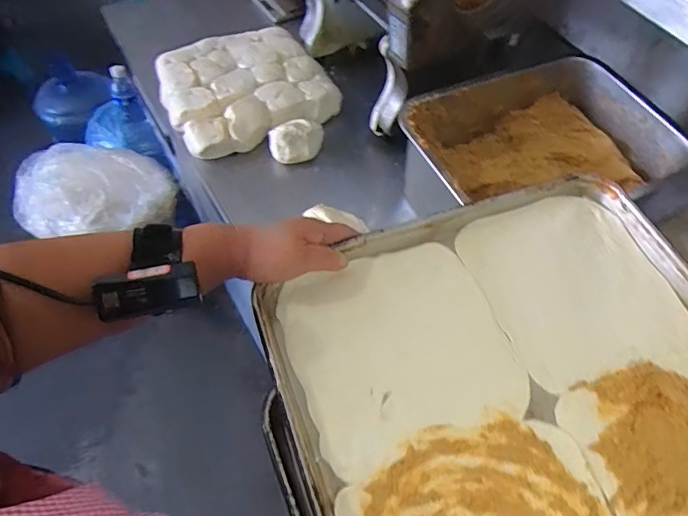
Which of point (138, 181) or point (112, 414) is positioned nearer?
point (138, 181)

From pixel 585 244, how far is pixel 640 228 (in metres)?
0.06

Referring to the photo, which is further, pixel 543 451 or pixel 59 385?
pixel 59 385

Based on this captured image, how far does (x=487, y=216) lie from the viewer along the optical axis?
497 mm

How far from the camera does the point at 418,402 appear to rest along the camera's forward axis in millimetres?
398

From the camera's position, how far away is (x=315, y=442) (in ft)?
1.25

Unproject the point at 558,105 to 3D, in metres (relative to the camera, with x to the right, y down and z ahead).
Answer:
(0.339, -0.240, 0.741)

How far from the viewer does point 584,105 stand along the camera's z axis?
74.7 cm

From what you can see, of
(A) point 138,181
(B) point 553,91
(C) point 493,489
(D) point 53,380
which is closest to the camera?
(C) point 493,489

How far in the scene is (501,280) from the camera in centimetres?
47.0

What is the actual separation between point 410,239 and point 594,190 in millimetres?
221

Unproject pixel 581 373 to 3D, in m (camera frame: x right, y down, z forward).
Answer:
(0.210, 0.103, 0.414)

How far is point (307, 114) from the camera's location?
2.589ft

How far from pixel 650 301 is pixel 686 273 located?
4.4 cm

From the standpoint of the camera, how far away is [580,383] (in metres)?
0.41

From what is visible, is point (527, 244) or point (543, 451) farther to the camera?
point (527, 244)

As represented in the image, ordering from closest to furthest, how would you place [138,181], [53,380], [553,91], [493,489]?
[493,489] < [553,91] < [138,181] < [53,380]

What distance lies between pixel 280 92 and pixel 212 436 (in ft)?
3.57

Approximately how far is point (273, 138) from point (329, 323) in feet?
1.36

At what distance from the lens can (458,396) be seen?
1.310ft

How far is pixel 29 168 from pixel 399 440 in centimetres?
114.2

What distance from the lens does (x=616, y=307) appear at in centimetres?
45.7

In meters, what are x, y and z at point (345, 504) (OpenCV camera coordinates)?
(0.001, 0.183, 0.358)
